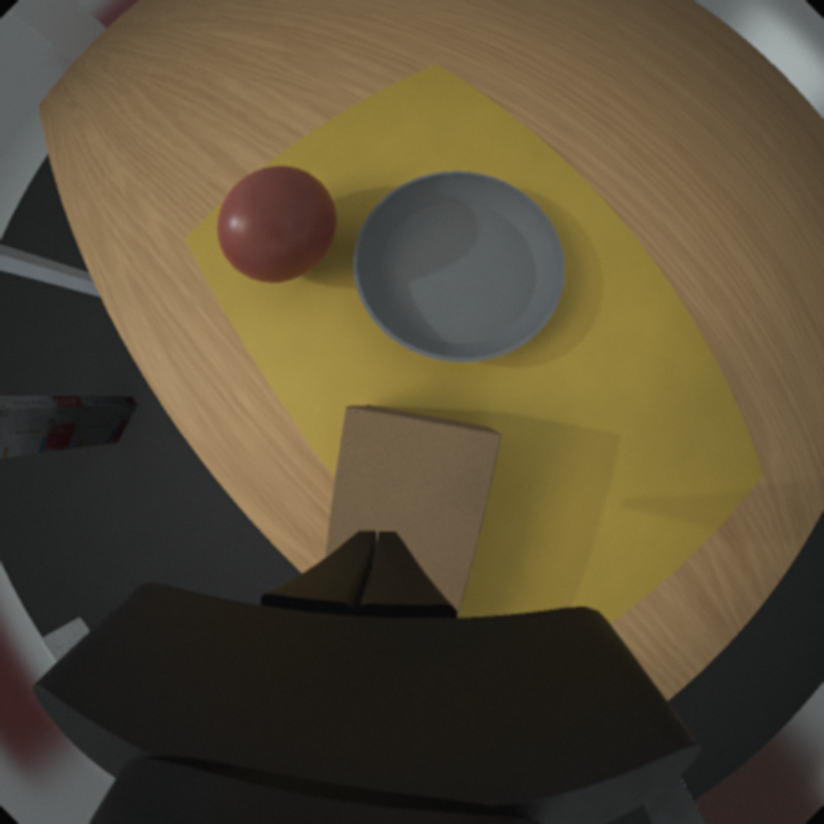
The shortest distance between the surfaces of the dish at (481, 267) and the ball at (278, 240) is 1.4 cm.
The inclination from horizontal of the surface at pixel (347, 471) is 0 deg.
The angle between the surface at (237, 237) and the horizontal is 38 deg.
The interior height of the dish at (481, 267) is 1.9 cm.
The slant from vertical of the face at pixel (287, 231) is 39 deg.
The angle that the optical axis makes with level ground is 84 deg.
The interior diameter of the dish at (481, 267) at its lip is 12.1 cm.
